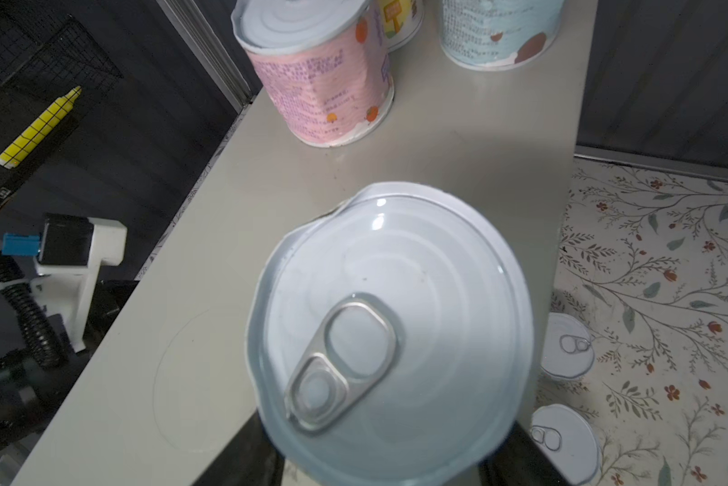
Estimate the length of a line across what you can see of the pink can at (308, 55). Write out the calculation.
True span: about 6.9 cm
Endpoints: (253, 66), (385, 42)
Span in pixels = sqrt((385 - 253)^2 + (66 - 42)^2) = 134 px
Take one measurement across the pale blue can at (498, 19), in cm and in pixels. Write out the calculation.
True span: about 6.7 cm
Endpoints: (440, 19), (560, 19)
Span in pixels = 560 - 440 = 120 px
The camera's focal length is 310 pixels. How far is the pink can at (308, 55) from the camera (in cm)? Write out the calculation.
Depth = focal length * true span / span in pixels = 310 * 6.9 / 134 = 16.0 cm
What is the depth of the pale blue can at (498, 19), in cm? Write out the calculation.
Depth = focal length * true span / span in pixels = 310 * 6.7 / 120 = 17.3 cm
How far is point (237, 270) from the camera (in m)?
0.167
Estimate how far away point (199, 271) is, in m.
0.172
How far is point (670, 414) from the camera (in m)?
0.380
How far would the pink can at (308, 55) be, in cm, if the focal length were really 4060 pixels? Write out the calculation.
Depth = focal length * true span / span in pixels = 4060 * 6.9 / 134 = 209.1 cm
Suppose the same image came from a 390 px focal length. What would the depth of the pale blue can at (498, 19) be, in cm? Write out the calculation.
Depth = focal length * true span / span in pixels = 390 * 6.7 / 120 = 21.8 cm
